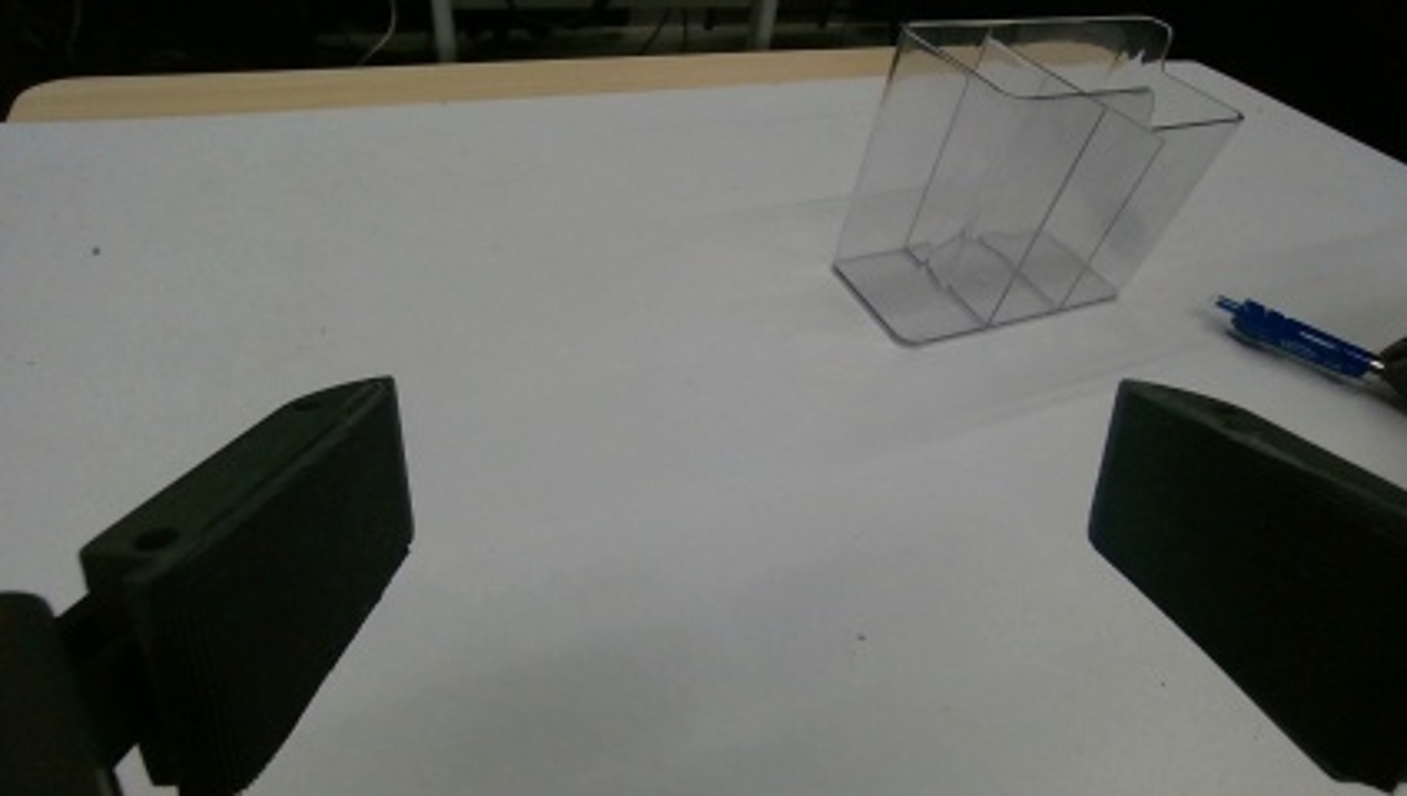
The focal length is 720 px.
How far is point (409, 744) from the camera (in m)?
0.166
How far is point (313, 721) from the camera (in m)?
0.167
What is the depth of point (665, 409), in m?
0.248
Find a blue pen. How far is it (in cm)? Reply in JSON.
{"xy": [1272, 330], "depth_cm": 31.3}
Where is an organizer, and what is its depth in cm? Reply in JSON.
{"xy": [1043, 150], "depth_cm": 23.3}
